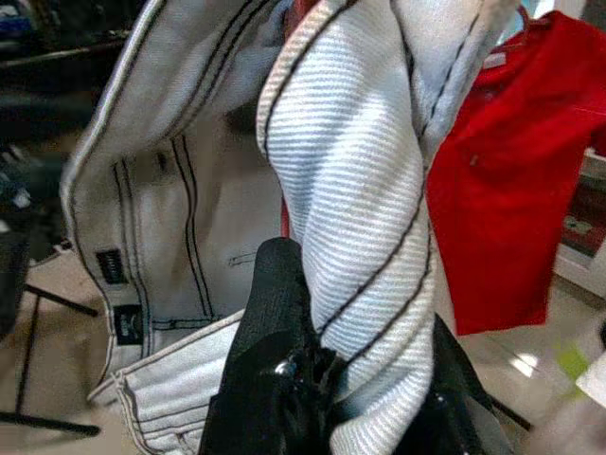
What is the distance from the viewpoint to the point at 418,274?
5.8cm

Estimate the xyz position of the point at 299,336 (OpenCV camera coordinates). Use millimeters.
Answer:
(-1, 18, 61)

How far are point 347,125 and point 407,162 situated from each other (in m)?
0.011

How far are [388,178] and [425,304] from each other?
0.065 feet

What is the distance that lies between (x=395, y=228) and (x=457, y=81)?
0.089ft

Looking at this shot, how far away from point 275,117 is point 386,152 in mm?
18

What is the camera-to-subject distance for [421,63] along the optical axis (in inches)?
2.44

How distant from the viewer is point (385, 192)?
57 millimetres

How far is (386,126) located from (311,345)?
36mm

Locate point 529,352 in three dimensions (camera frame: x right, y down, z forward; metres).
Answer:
(0.561, 0.320, 0.946)

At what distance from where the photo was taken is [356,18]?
5.6 centimetres

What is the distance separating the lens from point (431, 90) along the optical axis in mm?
64

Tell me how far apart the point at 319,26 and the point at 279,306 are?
0.045 meters

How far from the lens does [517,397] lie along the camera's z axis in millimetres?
870

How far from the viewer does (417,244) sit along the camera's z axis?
0.058m

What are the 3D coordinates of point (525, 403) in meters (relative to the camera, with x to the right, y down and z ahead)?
(0.498, 0.406, 0.859)

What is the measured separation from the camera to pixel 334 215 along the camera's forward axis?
0.057 meters

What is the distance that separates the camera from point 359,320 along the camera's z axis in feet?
0.189
